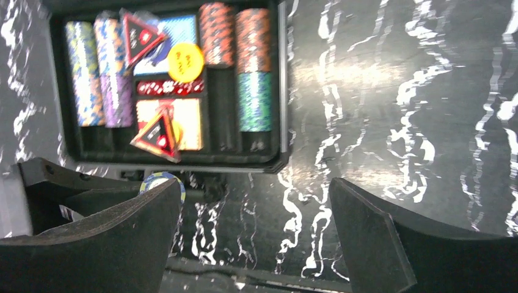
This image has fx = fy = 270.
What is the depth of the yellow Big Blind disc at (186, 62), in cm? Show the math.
Actual size ≈ 4.9 cm
Opposite edges: (186, 43), (186, 82)
Apparent size = 82 − 43 = 39 px
Distance from the camera = focal length × actual size / apparent size = 270 × 4.9 / 39 = 33.9 cm
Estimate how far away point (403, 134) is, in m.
0.322
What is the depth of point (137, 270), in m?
0.095
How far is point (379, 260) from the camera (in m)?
0.090
